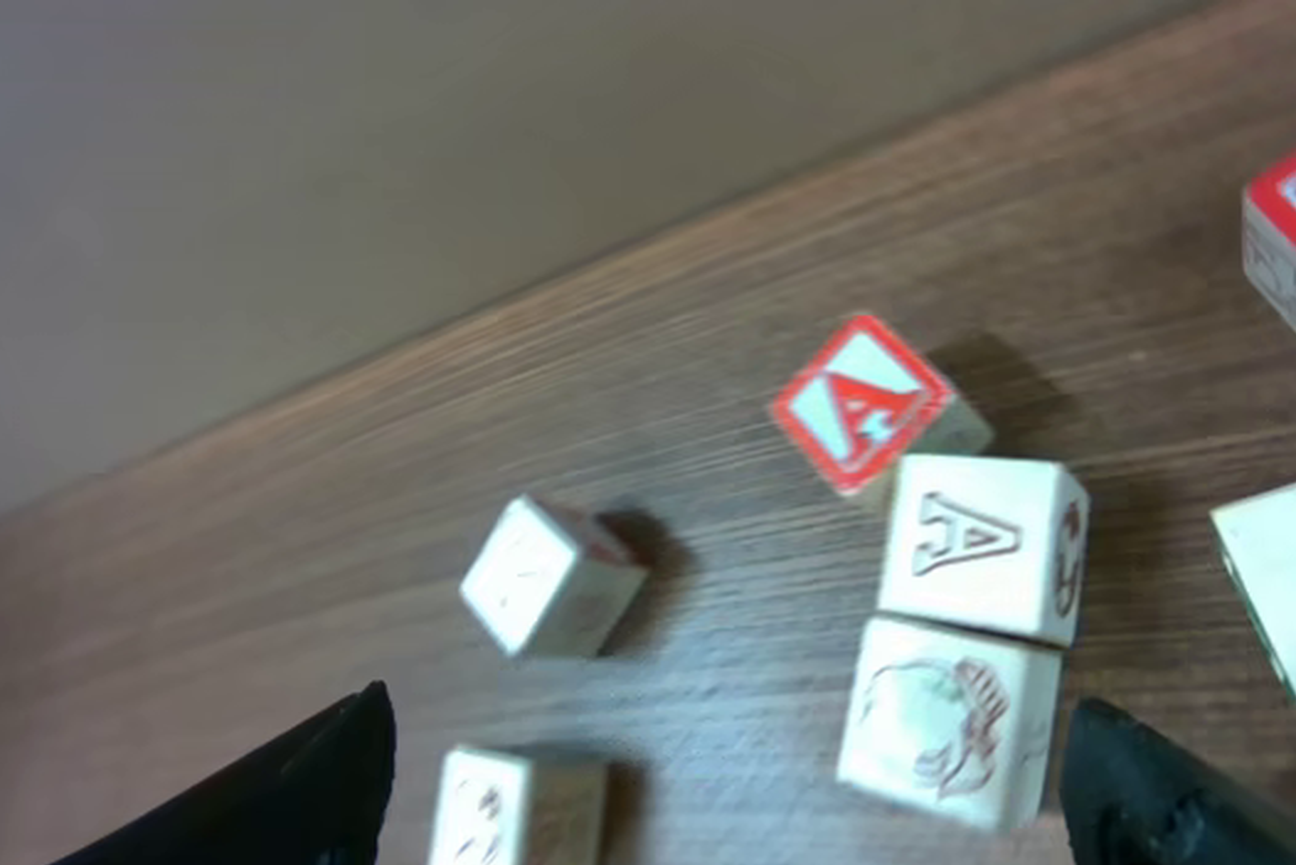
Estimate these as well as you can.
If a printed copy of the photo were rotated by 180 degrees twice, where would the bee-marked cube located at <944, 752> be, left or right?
right
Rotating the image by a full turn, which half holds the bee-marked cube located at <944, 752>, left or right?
right
